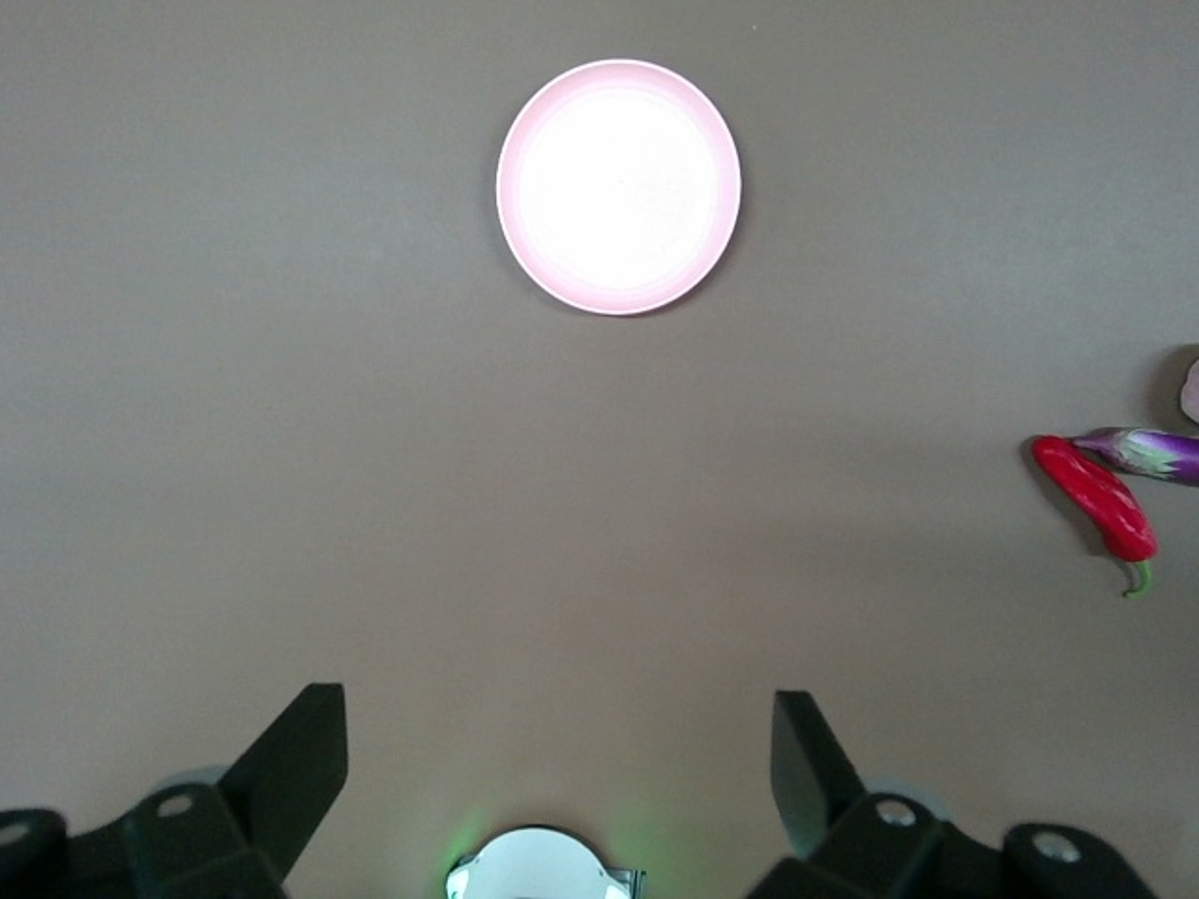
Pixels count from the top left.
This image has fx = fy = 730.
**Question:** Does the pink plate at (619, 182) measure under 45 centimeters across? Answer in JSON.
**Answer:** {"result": true}

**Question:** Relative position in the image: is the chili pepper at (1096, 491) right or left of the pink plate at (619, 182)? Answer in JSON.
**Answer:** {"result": "right"}

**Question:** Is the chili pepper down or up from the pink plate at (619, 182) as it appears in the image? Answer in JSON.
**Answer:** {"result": "down"}

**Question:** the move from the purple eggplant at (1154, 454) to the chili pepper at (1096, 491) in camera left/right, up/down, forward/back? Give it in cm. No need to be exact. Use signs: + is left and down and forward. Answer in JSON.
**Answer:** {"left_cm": 4, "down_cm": 3, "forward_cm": 2}

